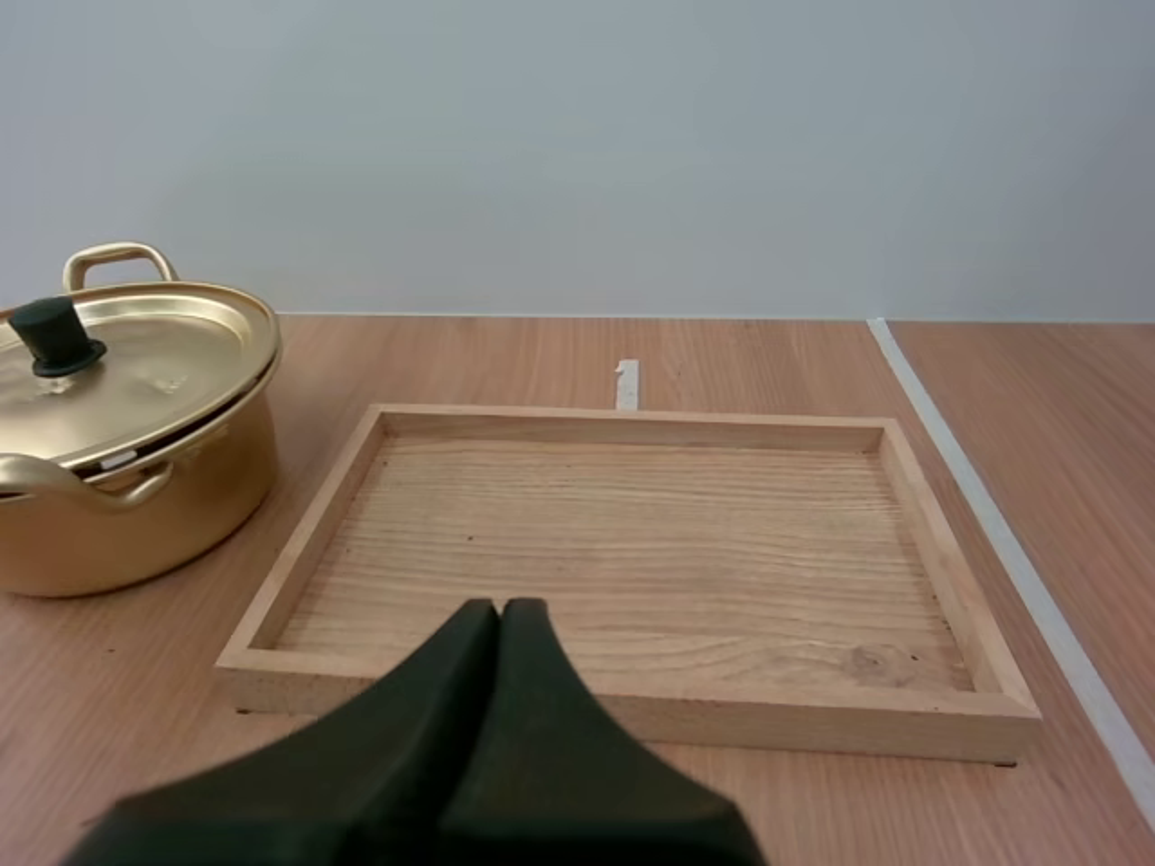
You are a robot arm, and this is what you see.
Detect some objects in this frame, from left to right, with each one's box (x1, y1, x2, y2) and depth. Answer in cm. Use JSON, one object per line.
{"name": "gold metal pot", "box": [0, 244, 282, 595], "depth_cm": 26.1}
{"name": "wooden tray", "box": [218, 406, 1040, 763], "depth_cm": 27.7}

